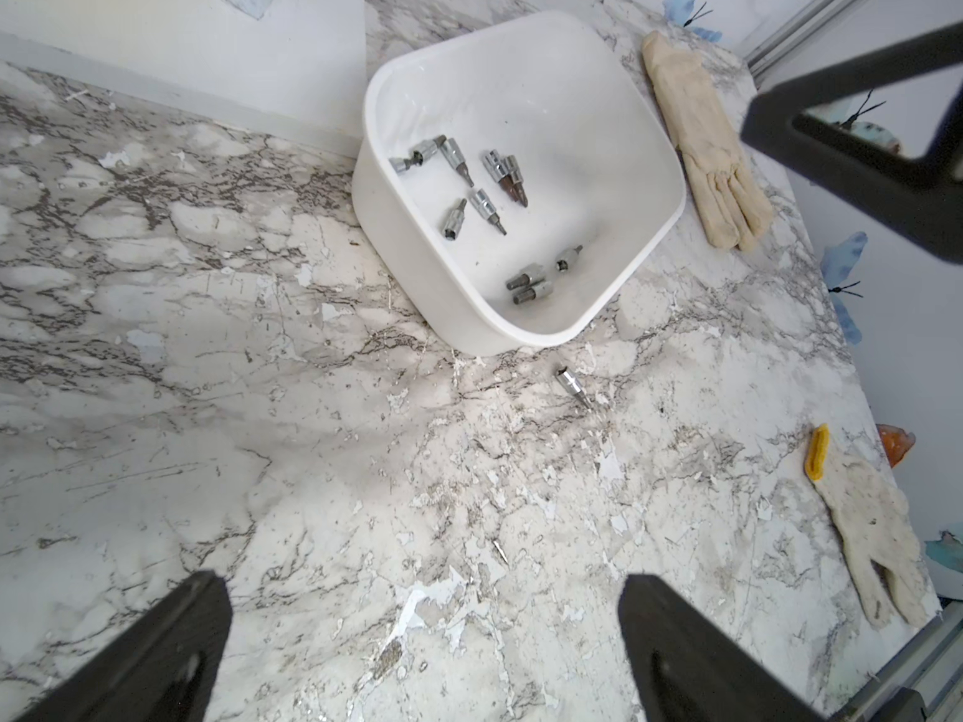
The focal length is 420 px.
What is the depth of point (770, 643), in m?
0.328
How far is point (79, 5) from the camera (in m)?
0.201
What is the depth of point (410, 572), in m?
0.219
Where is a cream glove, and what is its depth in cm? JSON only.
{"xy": [734, 206], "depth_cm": 45.9}
